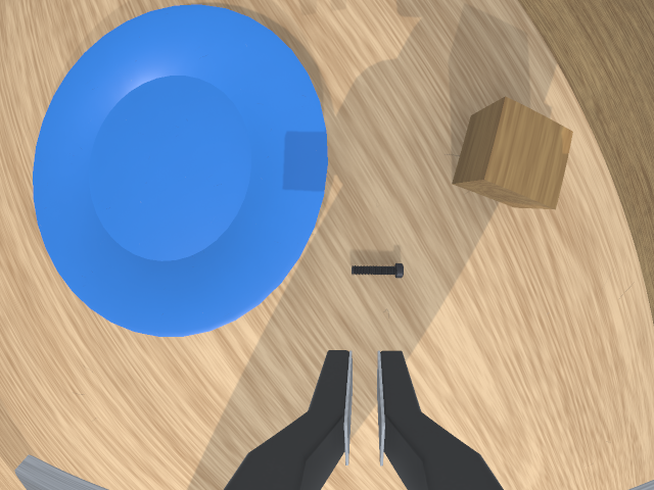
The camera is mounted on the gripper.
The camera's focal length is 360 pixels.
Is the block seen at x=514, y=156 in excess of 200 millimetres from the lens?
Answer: nope
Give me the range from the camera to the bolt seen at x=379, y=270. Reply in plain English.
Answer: In this image, the depth of the bolt seen at x=379, y=270 is roughly 182 millimetres.
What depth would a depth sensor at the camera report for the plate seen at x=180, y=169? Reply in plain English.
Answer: The plate seen at x=180, y=169 appears at a camera distance of 178 millimetres.
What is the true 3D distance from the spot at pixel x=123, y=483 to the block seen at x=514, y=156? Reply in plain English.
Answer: Measured in 3D, the distance from the spot at pixel x=123, y=483 to the block seen at x=514, y=156 is 335 millimetres.
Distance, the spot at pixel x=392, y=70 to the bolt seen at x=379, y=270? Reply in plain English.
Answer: The distance from the spot at pixel x=392, y=70 to the bolt seen at x=379, y=270 is 107 millimetres.
